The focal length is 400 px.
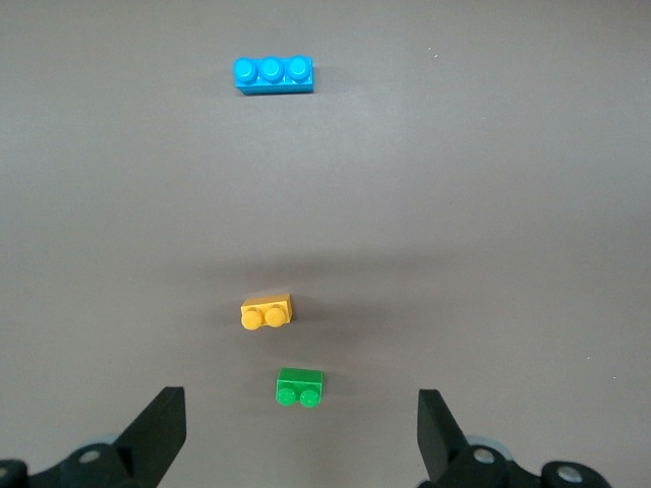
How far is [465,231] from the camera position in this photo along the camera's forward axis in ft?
1.78

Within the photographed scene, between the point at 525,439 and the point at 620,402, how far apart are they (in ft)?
0.50

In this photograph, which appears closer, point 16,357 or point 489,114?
point 489,114

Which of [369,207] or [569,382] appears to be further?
[569,382]

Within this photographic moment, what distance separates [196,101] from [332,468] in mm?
572

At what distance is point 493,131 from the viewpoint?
0.52 metres

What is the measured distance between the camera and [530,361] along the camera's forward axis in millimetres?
578

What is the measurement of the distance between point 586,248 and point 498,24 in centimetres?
32.3

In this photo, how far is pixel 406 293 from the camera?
55.9cm

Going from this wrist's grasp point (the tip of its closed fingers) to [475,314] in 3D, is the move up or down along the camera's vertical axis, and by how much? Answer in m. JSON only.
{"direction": "down", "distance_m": 0.033}

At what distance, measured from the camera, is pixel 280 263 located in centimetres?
55.1

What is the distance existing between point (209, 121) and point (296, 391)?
0.38 metres

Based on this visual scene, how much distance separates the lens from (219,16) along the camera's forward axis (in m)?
0.49

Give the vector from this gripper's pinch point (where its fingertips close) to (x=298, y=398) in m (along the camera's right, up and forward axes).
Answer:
(-0.031, -0.144, 0.377)

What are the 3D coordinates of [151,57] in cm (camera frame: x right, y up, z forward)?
(-22.8, 24.5, 50.1)

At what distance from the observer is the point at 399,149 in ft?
1.72

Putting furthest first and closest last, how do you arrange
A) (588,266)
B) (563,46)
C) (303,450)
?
(303,450) → (588,266) → (563,46)

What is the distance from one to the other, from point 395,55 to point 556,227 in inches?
12.58

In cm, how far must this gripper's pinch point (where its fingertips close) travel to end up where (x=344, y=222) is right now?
39.0

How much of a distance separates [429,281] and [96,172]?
0.48 metres

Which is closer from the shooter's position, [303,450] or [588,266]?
[588,266]

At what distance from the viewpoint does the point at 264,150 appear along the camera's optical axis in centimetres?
52.3

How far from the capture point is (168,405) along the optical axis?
134mm

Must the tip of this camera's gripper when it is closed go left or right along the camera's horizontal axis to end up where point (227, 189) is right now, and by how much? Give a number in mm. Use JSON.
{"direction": "left", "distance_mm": 126}

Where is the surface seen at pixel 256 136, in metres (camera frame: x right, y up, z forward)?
(-0.095, 0.147, 0.520)

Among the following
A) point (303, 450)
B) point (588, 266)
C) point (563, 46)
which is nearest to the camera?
point (563, 46)

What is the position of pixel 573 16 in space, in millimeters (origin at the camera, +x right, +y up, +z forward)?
(309, 293, 494)
